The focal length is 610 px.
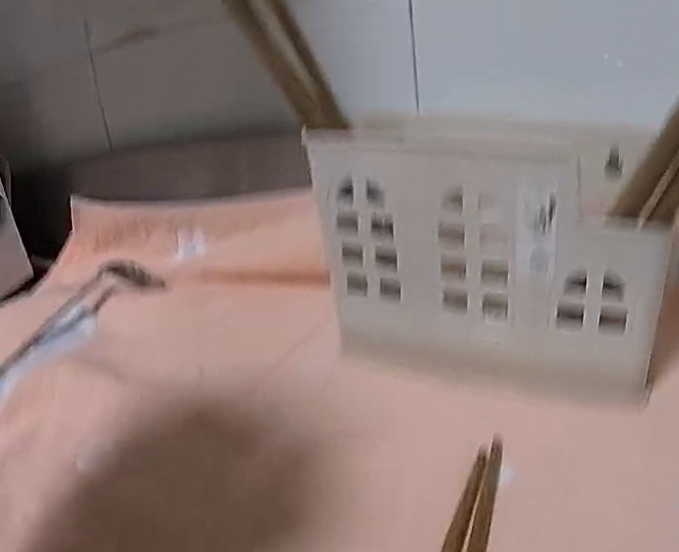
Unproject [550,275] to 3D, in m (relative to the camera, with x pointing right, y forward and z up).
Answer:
(0.103, 0.290, 0.003)

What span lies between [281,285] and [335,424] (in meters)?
0.180

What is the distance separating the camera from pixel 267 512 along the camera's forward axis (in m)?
0.275

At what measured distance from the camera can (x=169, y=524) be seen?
278 mm

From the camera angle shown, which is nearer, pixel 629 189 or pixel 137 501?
pixel 629 189

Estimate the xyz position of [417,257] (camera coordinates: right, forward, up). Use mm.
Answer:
(41, 324, 10)

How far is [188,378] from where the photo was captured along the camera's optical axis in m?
0.392

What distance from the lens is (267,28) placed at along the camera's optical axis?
286mm

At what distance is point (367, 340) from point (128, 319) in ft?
0.707

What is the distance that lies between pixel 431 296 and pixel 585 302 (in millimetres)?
84

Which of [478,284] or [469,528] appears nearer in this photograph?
[469,528]

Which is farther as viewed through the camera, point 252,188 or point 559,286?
point 252,188

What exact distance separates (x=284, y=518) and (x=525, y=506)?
11.4 cm

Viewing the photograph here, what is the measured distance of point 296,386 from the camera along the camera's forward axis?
36.6cm

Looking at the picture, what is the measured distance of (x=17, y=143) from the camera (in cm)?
66.5

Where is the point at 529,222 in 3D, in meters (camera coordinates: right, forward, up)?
(0.089, 0.283, 0.028)

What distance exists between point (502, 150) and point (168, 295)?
320mm

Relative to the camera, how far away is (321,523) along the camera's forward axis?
0.868 feet

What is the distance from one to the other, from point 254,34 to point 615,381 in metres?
0.262

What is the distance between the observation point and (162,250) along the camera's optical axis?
0.574 metres

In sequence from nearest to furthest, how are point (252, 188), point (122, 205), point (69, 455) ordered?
point (69, 455), point (252, 188), point (122, 205)

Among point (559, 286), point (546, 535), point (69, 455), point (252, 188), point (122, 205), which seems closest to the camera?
point (546, 535)

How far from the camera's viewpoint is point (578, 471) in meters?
0.267
